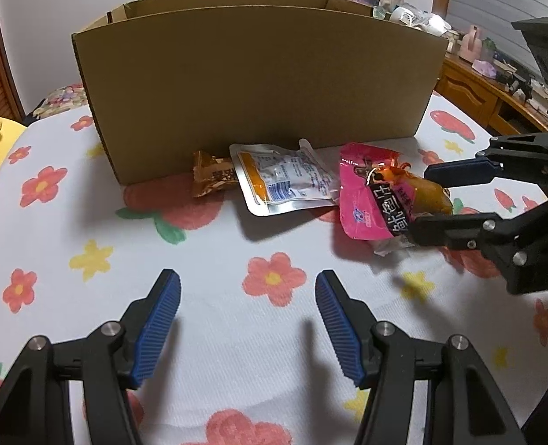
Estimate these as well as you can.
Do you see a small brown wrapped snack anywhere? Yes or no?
Yes.
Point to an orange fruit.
I can't find the orange fruit in this picture.
